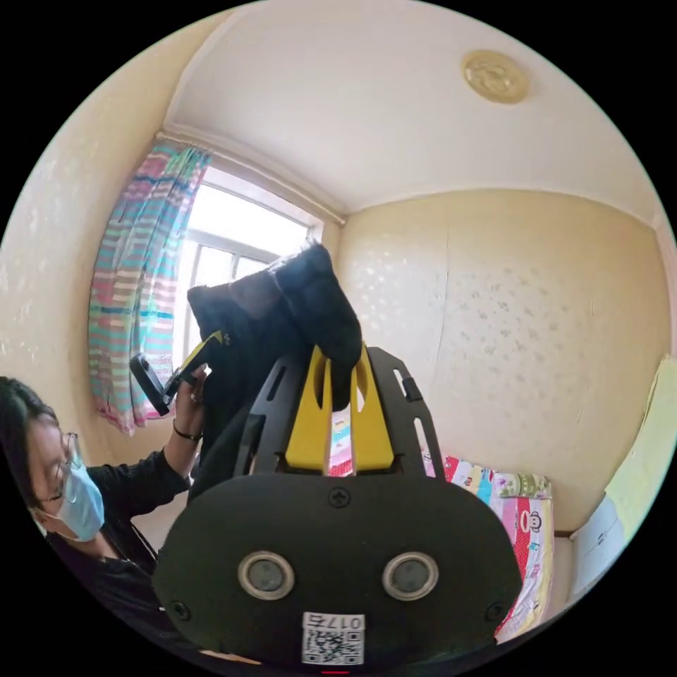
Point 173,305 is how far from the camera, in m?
1.14
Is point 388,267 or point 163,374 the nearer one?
point 163,374
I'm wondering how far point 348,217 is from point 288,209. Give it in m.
0.87
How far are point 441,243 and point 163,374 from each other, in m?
2.66
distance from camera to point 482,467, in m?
1.26
